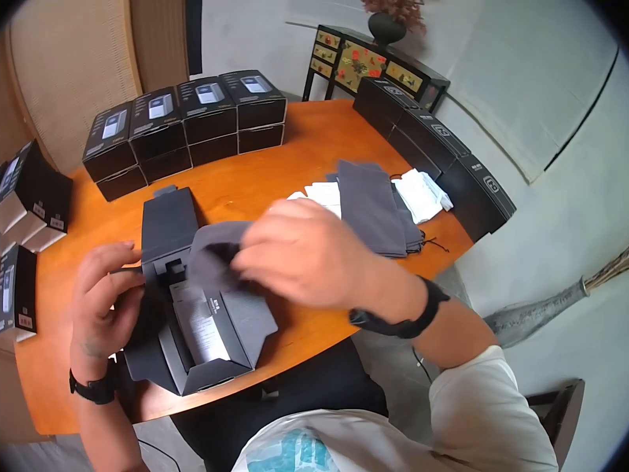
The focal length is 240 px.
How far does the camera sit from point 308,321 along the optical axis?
0.348 meters

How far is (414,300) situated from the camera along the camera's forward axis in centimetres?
22.6

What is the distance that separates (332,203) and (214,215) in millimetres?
214

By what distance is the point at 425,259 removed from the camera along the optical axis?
17.59 inches

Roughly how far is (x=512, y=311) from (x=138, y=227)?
120.1cm

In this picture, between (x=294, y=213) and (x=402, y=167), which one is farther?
(x=402, y=167)

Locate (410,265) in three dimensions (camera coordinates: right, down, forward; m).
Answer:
(0.183, 0.054, 0.434)

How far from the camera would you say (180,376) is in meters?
0.212

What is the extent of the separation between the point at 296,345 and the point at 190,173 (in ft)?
1.257

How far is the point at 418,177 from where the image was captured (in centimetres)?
52.4

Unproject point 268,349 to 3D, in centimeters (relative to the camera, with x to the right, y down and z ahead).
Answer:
(-6.4, 15.8, 30.8)

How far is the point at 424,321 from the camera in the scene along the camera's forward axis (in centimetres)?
23.7

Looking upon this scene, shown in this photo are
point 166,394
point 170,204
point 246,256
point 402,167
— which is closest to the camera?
point 246,256

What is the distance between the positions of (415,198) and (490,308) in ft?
3.291

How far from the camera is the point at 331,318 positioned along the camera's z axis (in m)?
0.355

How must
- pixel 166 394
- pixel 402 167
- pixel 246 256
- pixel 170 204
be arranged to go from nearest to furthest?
pixel 246 256, pixel 166 394, pixel 170 204, pixel 402 167

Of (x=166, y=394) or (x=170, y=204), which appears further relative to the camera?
(x=170, y=204)

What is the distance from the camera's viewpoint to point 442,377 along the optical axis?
10.01 inches

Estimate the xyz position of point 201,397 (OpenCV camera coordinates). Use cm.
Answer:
(-15.3, 22.0, 25.0)

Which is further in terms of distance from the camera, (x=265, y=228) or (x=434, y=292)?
(x=434, y=292)

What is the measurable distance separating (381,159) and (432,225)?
204 mm

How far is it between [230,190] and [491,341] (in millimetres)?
499

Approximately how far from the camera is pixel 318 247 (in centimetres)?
17.7
